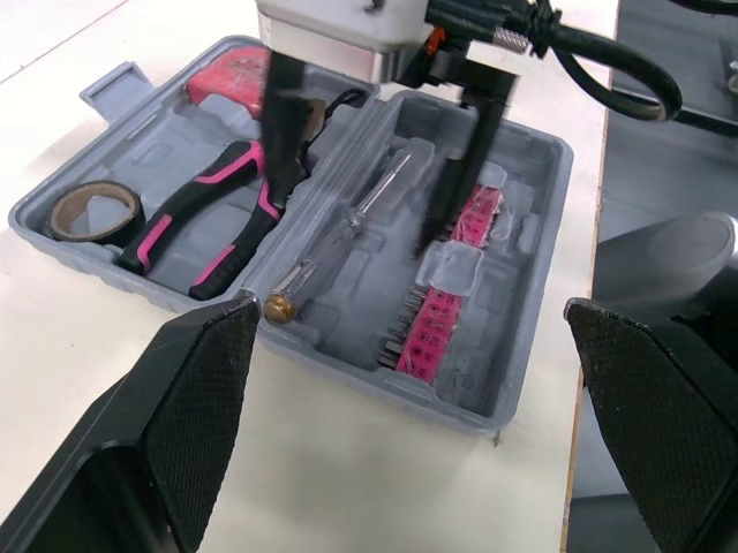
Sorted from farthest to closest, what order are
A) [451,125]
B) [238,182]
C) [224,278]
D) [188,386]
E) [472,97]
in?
[451,125], [238,182], [224,278], [472,97], [188,386]

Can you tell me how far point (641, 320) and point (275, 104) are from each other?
0.491 feet

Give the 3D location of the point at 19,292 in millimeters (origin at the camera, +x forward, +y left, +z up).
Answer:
(214, 168, -8)

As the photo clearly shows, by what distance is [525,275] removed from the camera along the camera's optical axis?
0.755 feet

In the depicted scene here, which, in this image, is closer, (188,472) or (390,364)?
(188,472)

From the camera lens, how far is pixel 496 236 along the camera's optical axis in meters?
0.24

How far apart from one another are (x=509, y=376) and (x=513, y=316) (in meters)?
0.04

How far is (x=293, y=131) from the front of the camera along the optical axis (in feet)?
0.63

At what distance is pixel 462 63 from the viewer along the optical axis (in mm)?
163

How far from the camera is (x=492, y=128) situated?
0.18m

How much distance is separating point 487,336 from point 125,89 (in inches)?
9.65

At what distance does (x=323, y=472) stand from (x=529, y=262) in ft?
0.47

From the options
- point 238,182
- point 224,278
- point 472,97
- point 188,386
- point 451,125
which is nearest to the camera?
point 188,386

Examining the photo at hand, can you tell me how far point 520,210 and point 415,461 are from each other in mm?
151

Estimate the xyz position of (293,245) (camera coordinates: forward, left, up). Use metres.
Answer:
(0.223, 0.038, 0.014)

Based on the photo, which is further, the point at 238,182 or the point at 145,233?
the point at 238,182

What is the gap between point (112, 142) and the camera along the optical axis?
0.828ft

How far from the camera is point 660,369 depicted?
72mm

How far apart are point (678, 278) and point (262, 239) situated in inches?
12.78

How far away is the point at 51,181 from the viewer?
225mm

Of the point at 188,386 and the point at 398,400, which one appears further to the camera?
the point at 398,400

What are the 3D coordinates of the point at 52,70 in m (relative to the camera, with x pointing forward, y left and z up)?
(0.320, 0.227, 0.145)

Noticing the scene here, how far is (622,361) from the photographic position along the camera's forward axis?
0.08 meters
